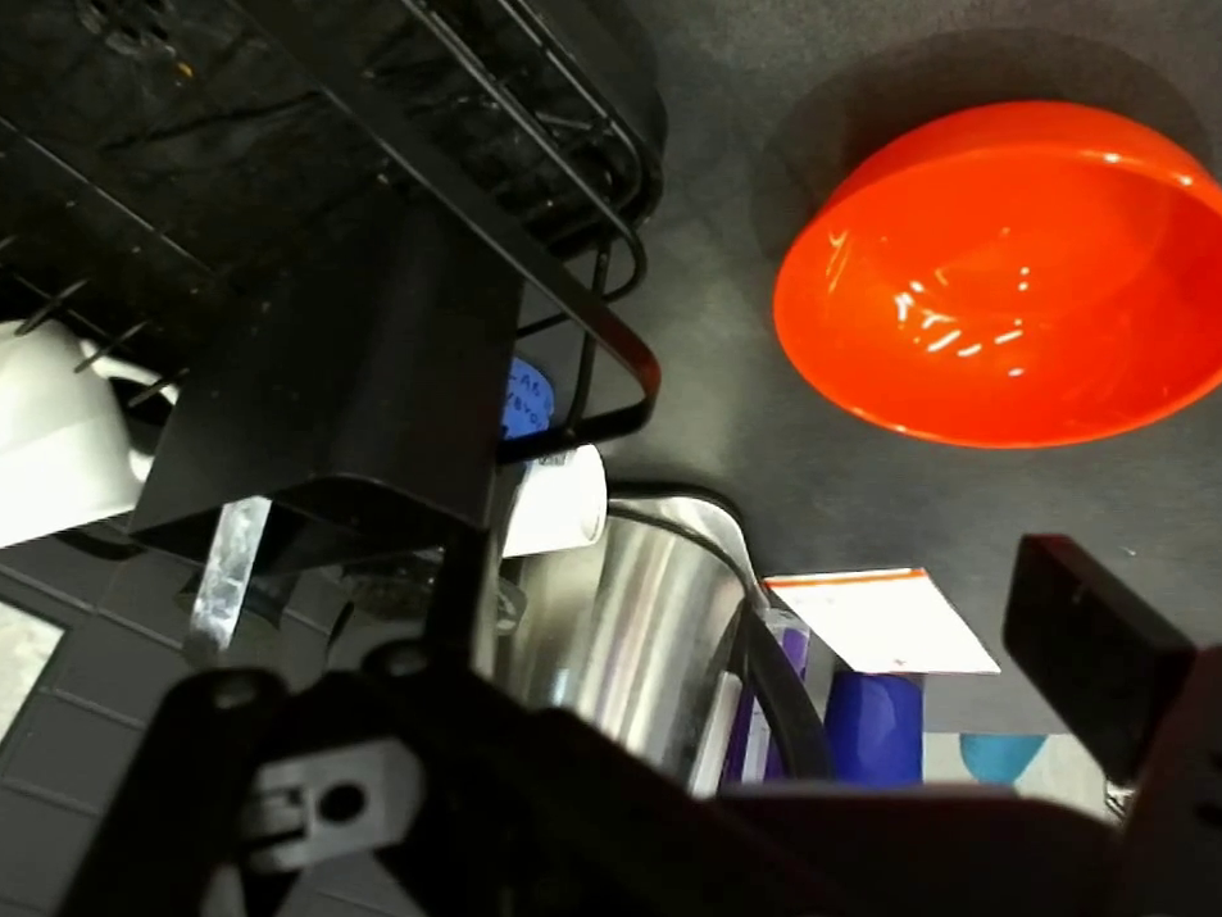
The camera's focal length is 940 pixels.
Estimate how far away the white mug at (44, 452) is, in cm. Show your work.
True size ≈ 9.5 cm
Opposite edges: (19, 320), (60, 530)
Size in the image = √((60 - 19)² + (530 - 320)²) = 214 px
Distance from the camera = focal length × true size / size in the image = 940 × 9.5 / 214 = 41.7 cm
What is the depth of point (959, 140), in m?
0.265
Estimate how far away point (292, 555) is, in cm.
34.6
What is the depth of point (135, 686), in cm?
53.7
